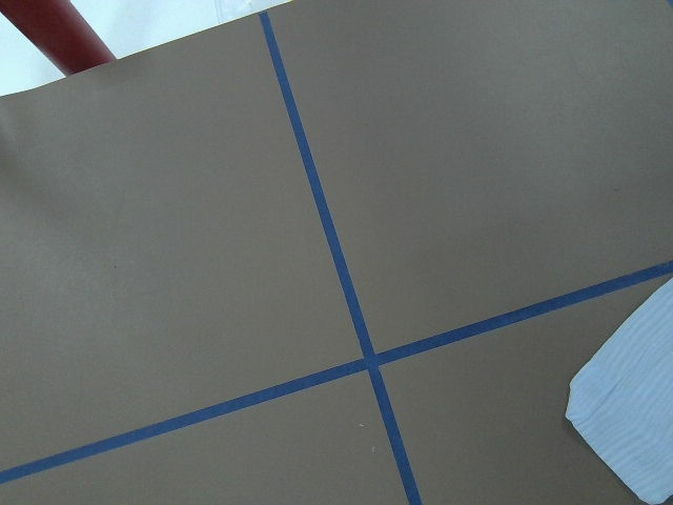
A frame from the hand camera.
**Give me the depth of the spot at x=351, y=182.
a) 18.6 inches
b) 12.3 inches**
a) 18.6 inches

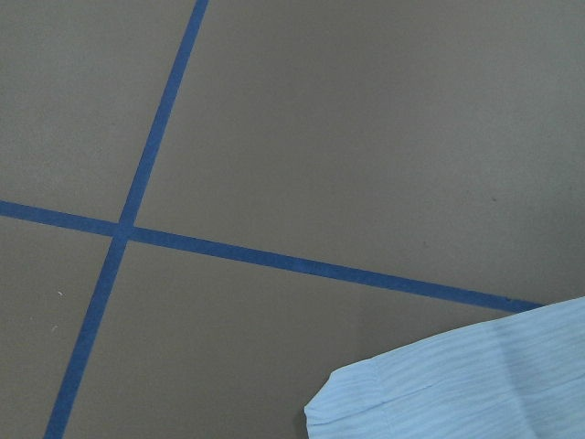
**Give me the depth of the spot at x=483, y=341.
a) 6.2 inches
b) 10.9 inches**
b) 10.9 inches

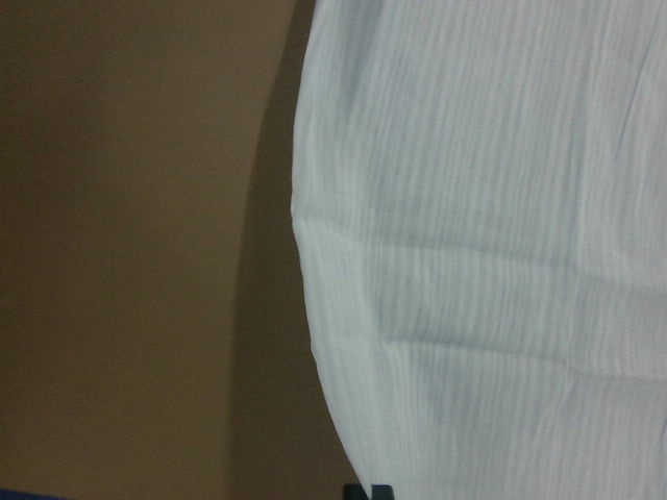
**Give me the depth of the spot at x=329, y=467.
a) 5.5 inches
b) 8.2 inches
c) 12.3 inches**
b) 8.2 inches

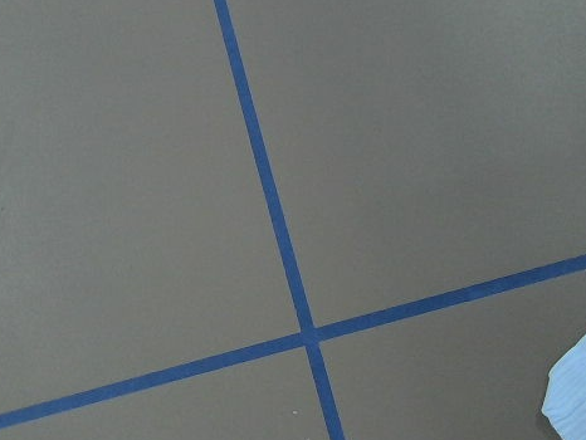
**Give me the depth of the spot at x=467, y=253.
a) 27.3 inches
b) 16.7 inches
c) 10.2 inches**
b) 16.7 inches

